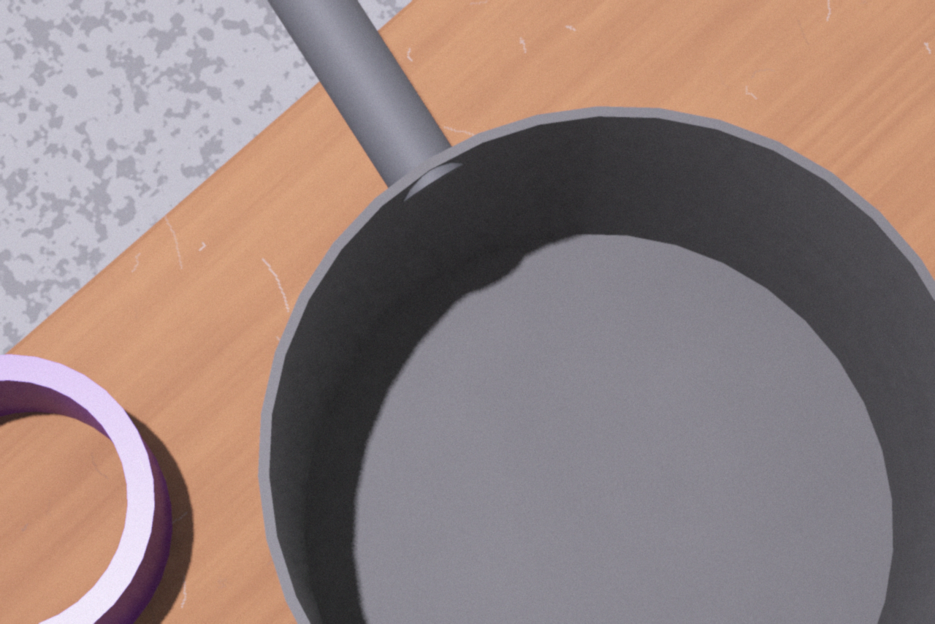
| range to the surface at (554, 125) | 654mm. |
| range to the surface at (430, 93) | 775mm. |
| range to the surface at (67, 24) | 1522mm. |
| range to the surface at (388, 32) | 780mm. |
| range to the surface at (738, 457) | 741mm. |
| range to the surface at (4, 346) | 1469mm. |
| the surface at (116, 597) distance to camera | 685mm. |
